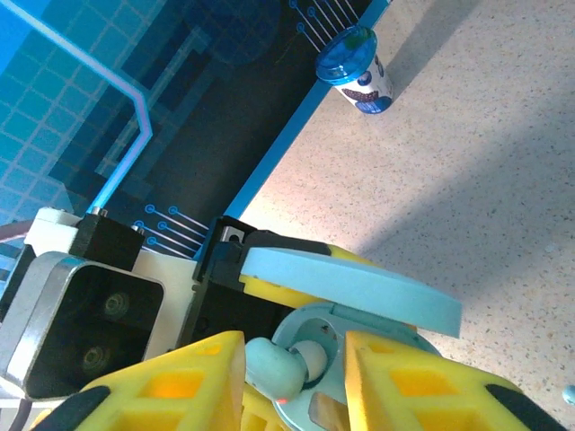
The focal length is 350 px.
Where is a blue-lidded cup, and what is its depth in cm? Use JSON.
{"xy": [348, 65], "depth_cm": 48.5}
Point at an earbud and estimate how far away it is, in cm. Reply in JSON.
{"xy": [278, 372], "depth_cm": 9.0}
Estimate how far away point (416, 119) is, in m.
0.496
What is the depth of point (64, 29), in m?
0.494
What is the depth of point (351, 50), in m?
0.496
